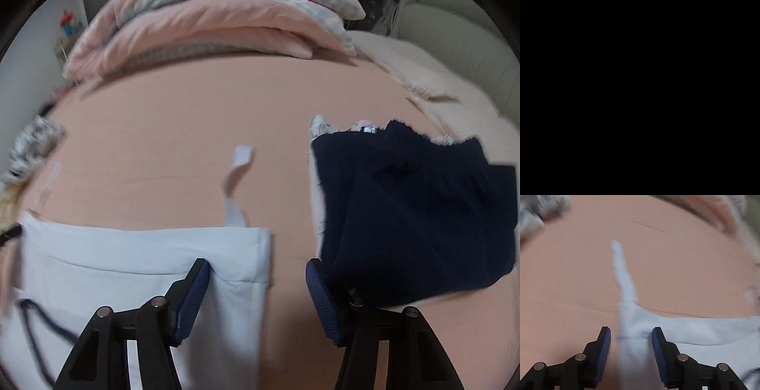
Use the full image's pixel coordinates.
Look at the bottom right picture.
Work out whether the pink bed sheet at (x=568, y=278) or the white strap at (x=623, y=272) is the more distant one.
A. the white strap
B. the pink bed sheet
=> A
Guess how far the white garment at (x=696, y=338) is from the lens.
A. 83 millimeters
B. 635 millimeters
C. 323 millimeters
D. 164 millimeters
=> D
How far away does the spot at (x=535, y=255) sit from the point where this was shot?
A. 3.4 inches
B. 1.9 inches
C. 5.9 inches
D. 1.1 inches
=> C
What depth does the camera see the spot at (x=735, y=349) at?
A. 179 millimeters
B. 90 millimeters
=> A
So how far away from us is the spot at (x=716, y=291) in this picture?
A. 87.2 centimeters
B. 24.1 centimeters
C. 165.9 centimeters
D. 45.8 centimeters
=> B
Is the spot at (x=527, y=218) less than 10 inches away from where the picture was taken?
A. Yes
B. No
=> A
